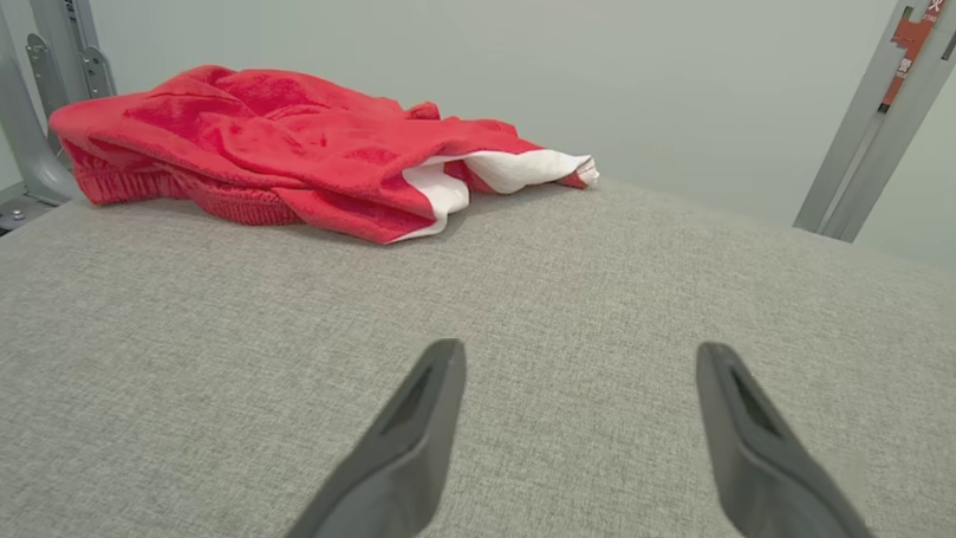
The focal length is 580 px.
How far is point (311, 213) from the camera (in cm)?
27.9
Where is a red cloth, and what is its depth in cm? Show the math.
Position in the image: (271, 144)
Endpoints: (52, 118), (531, 184)
Apparent span = √((531 - 52)² + (184 - 118)²) = 484 px
Real span ≈ 25.2 cm
Distance = focal length × real span / apparent span = 580 × 25.2 / 484 = 30.2 cm
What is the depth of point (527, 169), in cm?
34.7
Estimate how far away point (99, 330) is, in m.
0.223
